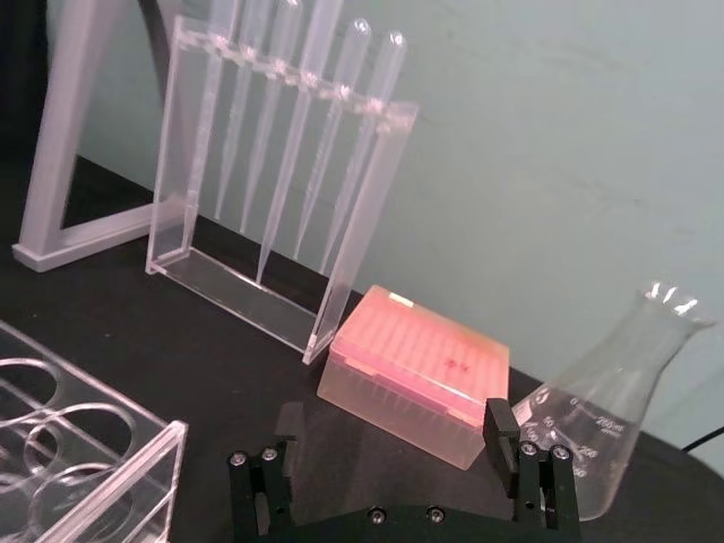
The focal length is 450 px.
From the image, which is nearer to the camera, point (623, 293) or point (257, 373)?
point (257, 373)

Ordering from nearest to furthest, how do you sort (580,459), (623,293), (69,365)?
(69,365) < (580,459) < (623,293)

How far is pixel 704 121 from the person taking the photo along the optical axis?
498 mm

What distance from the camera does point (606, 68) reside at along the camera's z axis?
511 millimetres

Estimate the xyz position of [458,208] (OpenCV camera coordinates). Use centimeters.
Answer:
(14.0, -9.1, 64.0)

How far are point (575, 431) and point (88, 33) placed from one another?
382mm

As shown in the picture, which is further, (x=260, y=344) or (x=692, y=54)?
(x=692, y=54)

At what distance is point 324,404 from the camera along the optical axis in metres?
0.297

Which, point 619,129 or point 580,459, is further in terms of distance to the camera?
point 619,129

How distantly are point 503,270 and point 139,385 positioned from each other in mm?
521

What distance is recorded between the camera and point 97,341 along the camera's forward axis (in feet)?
0.930

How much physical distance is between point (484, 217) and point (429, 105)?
0.172 metres

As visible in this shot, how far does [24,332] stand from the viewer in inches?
10.70

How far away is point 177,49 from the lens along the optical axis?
0.279 meters

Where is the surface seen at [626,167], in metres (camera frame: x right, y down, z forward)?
(0.326, -0.129, 0.544)

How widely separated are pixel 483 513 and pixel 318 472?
10.3 centimetres

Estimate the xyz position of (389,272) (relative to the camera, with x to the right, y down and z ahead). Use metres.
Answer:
(0.046, 0.000, 0.730)

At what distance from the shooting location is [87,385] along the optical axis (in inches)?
6.55

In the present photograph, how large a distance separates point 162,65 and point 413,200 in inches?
15.55

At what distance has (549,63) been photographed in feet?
1.738

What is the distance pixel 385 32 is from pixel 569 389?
1.690ft

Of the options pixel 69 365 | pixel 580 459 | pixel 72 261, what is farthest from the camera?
pixel 72 261

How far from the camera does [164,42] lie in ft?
1.086
